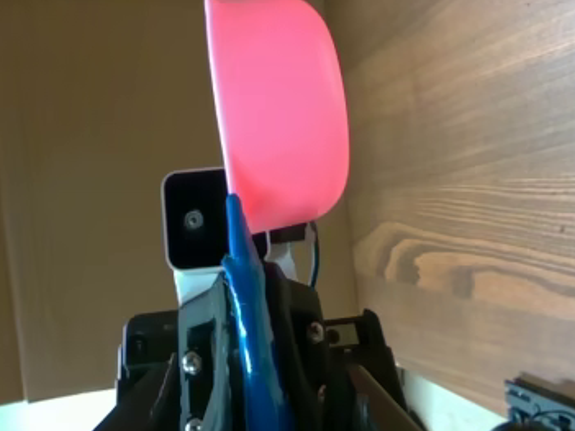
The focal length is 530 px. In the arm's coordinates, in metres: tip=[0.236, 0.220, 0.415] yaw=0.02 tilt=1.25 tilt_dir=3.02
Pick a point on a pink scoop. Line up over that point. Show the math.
Pink scoop: pixel (271, 46)
Where the gripper would land: (289, 381)
Offset right in the image ~ -0.053 m
Offset up in the image ~ 0.057 m
Image right, in the arm's axes = (cos(yaw), sin(yaw)) = (cos(0.02), sin(0.02)) = (1.000, 0.020)
Image up, in the arm's axes = (-sin(yaw), cos(yaw)) = (-0.020, 1.000)
Move = offset right * image right + offset up * image up = -0.053 * (1.000, 0.020) + 0.057 * (-0.020, 1.000) = (-0.054, 0.056) m
Target = tip + move = (0.236, 0.220) + (-0.054, 0.056) = (0.182, 0.276) m
Length of the move = sqrt((-0.054)**2 + 0.056**2) = 0.078 m
Lined up to begin with (within 0.02 m)? 0.078 >= 0.02, so no
